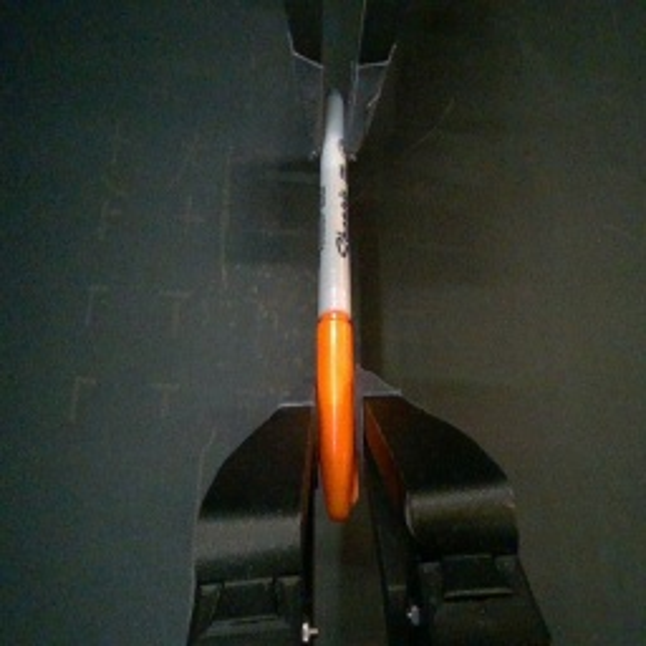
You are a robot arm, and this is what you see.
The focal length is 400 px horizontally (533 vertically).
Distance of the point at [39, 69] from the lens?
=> About 10.6 in
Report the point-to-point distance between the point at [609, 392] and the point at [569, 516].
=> About 2.4 in
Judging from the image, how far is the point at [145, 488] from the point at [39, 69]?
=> About 9.0 in
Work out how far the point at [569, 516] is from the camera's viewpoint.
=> About 8.4 in
